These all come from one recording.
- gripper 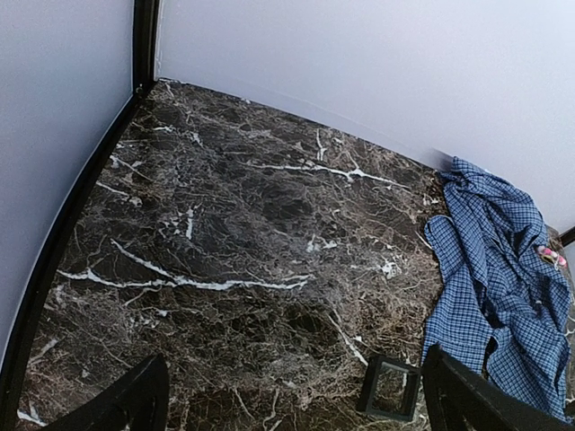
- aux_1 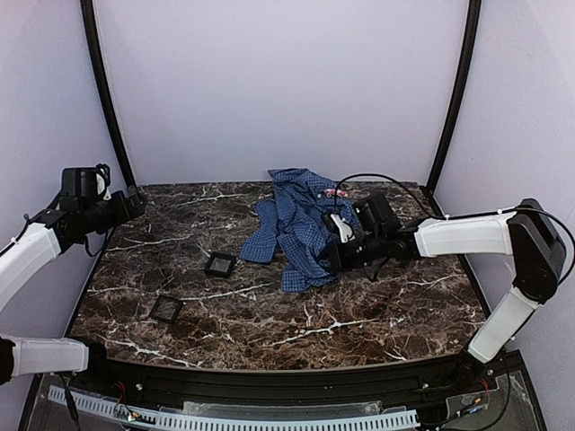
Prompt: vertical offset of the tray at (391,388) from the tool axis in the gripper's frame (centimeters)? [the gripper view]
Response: down: 23.1 centimetres

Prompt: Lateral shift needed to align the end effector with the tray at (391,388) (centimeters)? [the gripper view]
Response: right: 12.6 centimetres

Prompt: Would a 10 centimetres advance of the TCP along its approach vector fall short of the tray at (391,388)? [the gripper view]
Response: yes

